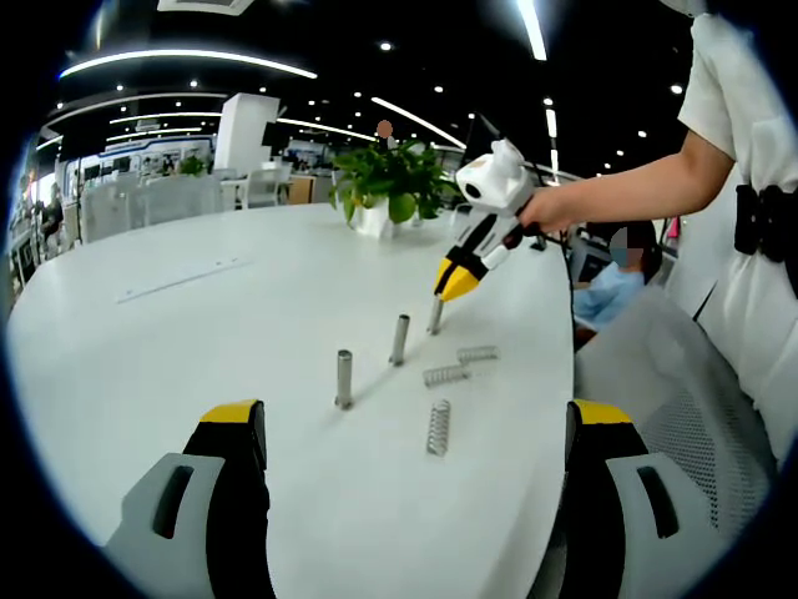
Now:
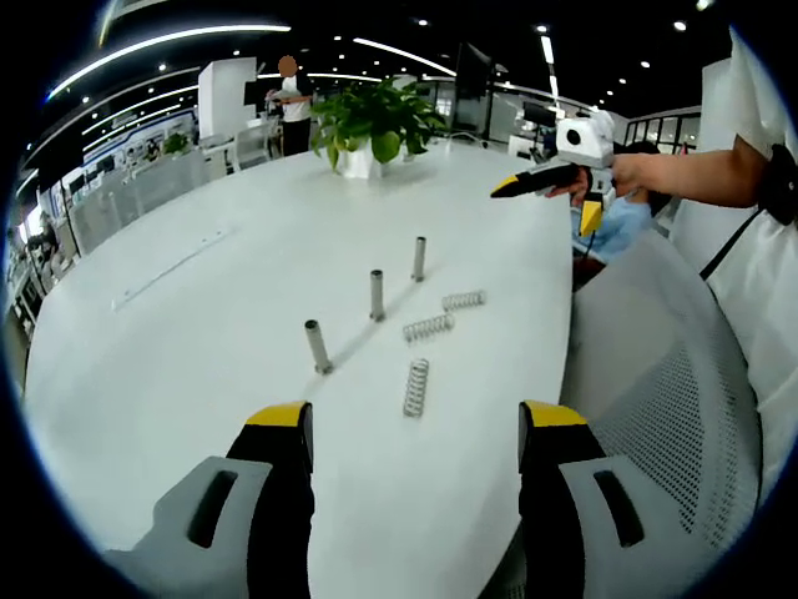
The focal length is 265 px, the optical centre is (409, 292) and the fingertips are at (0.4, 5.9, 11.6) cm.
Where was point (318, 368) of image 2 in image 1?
[338, 402]
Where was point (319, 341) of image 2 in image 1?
[348, 372]
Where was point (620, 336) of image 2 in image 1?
[620, 386]
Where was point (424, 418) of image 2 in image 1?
[448, 457]
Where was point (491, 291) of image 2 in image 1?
[503, 347]
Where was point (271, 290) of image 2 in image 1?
[287, 322]
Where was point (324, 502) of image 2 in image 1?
[353, 529]
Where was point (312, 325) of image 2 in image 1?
[345, 353]
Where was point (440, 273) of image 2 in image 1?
[454, 329]
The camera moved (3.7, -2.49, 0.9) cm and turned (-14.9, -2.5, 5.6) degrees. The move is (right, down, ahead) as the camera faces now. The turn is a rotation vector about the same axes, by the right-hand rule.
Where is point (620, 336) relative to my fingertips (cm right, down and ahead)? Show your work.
Same point in image 1: (620, 386)
Lens distortion: too large to triangulate
Depth by eye ≈ 21.7 cm
Right of the camera ≈ 22.9 cm
Down from the camera ≈ 4.8 cm
From the fingertips = (right, down, depth) - fingertips = (22.9, 4.8, 21.7) - (0.4, 5.9, 11.6) = (22.5, -1.1, 10.1) cm
Between the fingers? no
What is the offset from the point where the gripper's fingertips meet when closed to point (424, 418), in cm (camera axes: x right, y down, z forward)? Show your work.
Same point in image 1: (448, 457)
Lens distortion: too large to triangulate
Depth by eye ≈ 19.5 cm
Right of the camera ≈ 1.2 cm
Down from the camera ≈ 10.2 cm
From the fingertips = (right, down, depth) - fingertips = (1.2, 10.2, 19.5) - (0.4, 5.9, 11.6) = (0.8, 4.3, 7.9) cm
Between the fingers? no
